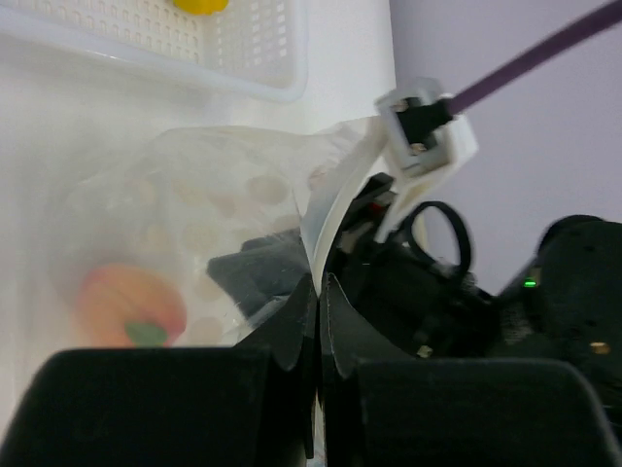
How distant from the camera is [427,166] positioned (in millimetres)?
159

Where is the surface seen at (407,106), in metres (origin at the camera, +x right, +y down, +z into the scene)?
(0.038, -0.053, 0.158)

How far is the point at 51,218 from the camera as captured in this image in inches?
10.84

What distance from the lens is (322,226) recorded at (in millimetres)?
157

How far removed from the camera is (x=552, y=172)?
574 mm

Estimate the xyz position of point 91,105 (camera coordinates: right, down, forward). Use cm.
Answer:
(-17.9, -10.3, 30.0)

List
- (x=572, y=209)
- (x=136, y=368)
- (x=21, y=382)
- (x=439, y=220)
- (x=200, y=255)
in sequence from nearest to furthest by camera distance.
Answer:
(x=136, y=368) < (x=21, y=382) < (x=200, y=255) < (x=572, y=209) < (x=439, y=220)

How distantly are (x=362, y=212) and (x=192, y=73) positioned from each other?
15.7 centimetres

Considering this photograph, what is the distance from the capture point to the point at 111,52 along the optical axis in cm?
21.6

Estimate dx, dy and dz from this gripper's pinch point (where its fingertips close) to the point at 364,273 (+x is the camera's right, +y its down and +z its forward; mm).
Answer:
(23, 1, 40)

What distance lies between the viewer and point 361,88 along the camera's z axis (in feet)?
1.961

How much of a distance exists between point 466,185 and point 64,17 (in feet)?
1.943

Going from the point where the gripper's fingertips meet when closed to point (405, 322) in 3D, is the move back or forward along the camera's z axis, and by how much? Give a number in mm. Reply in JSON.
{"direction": "forward", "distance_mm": 33}

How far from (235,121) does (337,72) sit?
22.0 cm

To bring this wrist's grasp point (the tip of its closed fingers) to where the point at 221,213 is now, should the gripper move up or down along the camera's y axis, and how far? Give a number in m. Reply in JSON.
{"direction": "up", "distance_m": 0.038}

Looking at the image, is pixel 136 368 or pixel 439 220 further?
pixel 439 220

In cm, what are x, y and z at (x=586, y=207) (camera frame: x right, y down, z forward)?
(39.5, -3.9, 54.8)

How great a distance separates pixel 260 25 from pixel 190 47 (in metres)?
0.073

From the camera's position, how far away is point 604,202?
0.534 metres

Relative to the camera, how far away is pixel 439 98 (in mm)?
157

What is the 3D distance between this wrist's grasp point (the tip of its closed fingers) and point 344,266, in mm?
35

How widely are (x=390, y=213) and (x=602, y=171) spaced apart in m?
0.511

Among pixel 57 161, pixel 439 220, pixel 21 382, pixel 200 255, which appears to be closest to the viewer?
pixel 21 382

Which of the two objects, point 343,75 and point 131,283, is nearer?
point 131,283

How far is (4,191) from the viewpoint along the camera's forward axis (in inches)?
10.06

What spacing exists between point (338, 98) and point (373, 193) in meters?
0.393
